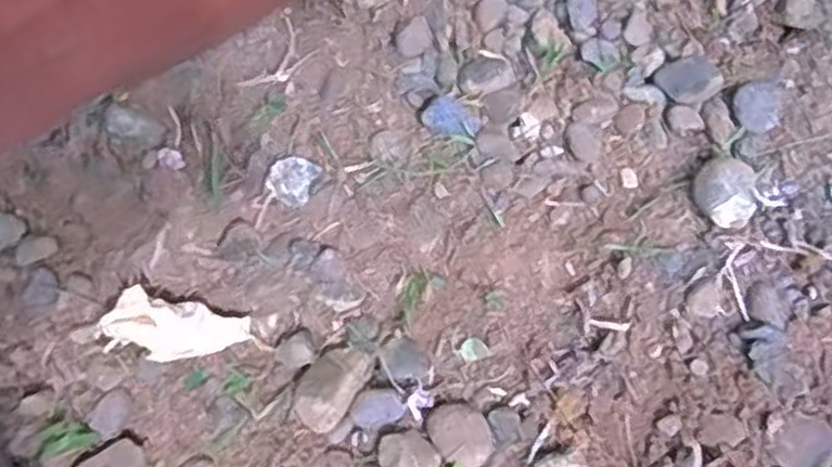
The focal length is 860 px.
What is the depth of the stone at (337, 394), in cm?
49.4
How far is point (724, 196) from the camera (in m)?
0.530
